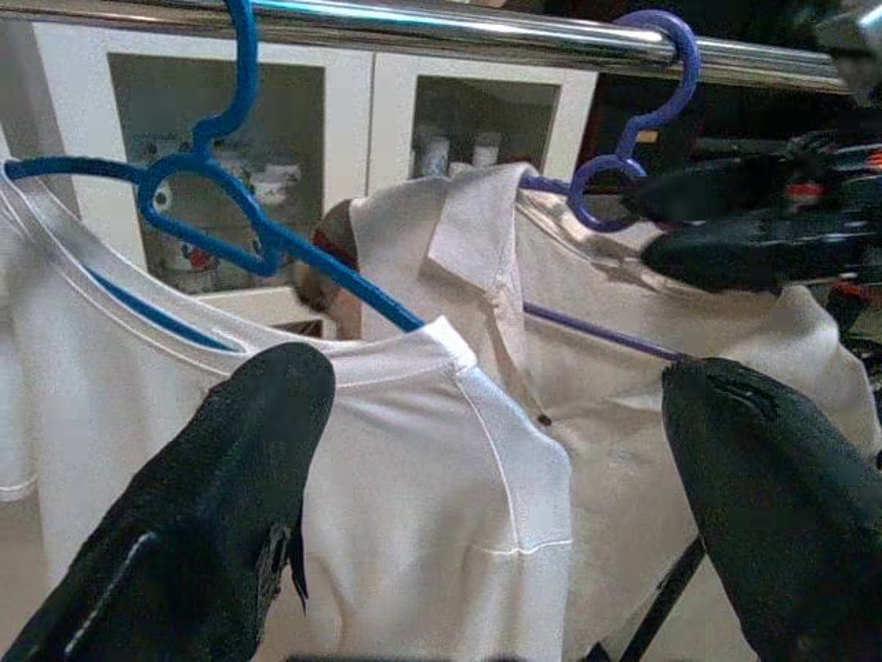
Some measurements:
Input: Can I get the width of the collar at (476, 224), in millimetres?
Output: 45 mm
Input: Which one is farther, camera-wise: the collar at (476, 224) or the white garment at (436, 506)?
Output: the collar
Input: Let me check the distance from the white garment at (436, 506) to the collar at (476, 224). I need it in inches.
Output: 6.7 in
